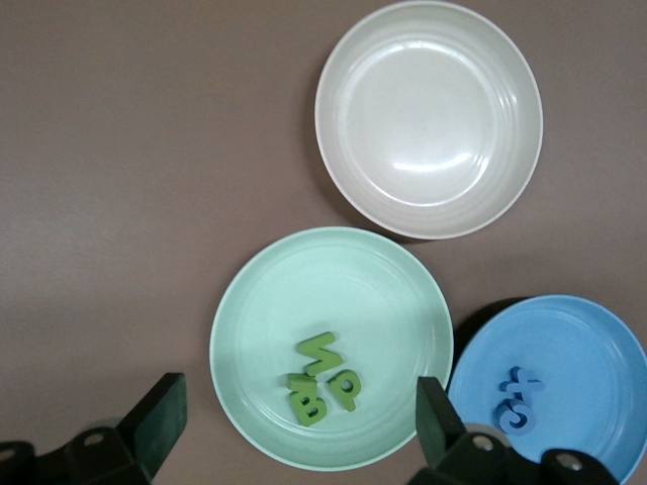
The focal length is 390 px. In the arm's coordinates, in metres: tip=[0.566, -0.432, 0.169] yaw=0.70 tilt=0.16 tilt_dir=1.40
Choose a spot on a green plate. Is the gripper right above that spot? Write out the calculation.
Green plate: at (345, 282)
Going straight down, the gripper lands at: (290, 324)
Error right in the picture ≈ 0.047 m
Error up in the picture ≈ 0.034 m
Picture right, in the arm's axes = (cos(yaw), sin(yaw)) = (cos(0.70), sin(0.70)) = (0.765, 0.644)
Picture up, in the arm's axes = (-sin(yaw), cos(yaw)) = (-0.644, 0.765)
Move = error right * picture right + error up * picture up = 0.047 * (0.765, 0.644) + 0.034 * (-0.644, 0.765) = (0.014, 0.056) m
Target = tip + move = (0.566, -0.432) + (0.014, 0.056) = (0.580, -0.376) m
Length of the move = sqrt(0.014^2 + 0.056^2) = 0.058 m
Lined up (within 0.02 m)? 0.058 >= 0.02, so no
